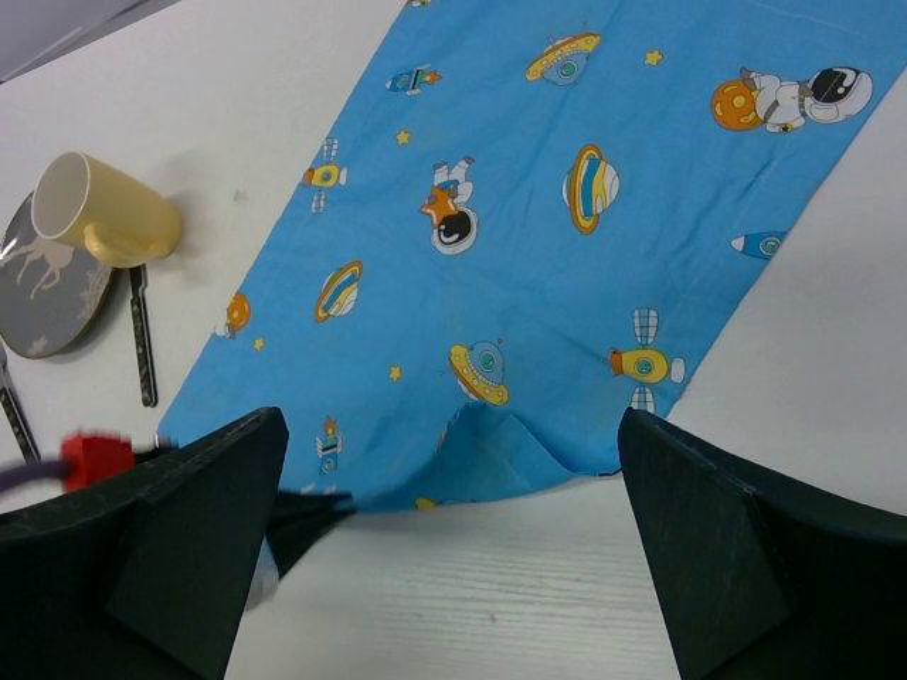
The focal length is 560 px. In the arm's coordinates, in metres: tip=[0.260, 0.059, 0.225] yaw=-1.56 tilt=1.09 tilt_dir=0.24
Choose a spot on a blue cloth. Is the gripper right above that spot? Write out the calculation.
Blue cloth: at (525, 233)
Spot straight below the gripper: (601, 431)
Offset right in the picture: about -0.045 m
Offset up in the picture: about 0.138 m
Picture right, in the arm's axes = (cos(yaw), sin(yaw)) = (cos(-1.56), sin(-1.56)) = (0.011, -1.000)
Picture up, in the arm's axes = (-sin(yaw), cos(yaw)) = (1.000, 0.011)
Move = offset right * picture right + offset up * picture up = -0.045 * (0.011, -1.000) + 0.138 * (1.000, 0.011) = (0.138, 0.047) m
New position = tip + move = (0.260, 0.059) + (0.138, 0.047) = (0.398, 0.106) m
Length of the move = sqrt(0.138^2 + 0.047^2) = 0.146 m
Lined up (within 0.02 m)? 0.146 >= 0.02, so no
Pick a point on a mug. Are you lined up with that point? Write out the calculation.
Mug: at (89, 206)
Spot straight below the gripper: (601, 431)
Offset right in the picture: about -0.385 m
Offset up in the picture: about 0.187 m
Picture right, in the arm's axes = (cos(yaw), sin(yaw)) = (cos(-1.56), sin(-1.56)) = (0.011, -1.000)
Picture up, in the arm's axes = (-sin(yaw), cos(yaw)) = (1.000, 0.011)
Move = offset right * picture right + offset up * picture up = -0.385 * (0.011, -1.000) + 0.187 * (1.000, 0.011) = (0.183, 0.387) m
New position = tip + move = (0.260, 0.059) + (0.183, 0.387) = (0.443, 0.446) m
Length of the move = sqrt(0.183^2 + 0.387^2) = 0.428 m
Lined up (within 0.02 m)? 0.428 >= 0.02, so no
